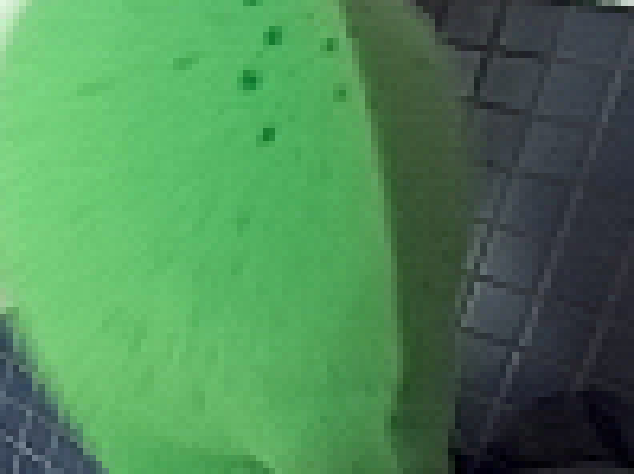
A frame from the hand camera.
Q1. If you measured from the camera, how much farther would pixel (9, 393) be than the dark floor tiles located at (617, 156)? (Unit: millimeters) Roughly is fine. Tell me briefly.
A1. by 214 mm

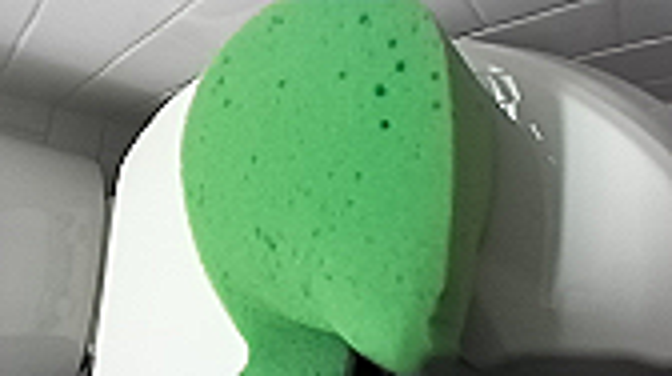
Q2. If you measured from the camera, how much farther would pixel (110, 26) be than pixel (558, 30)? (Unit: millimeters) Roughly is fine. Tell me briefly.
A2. by 74 mm

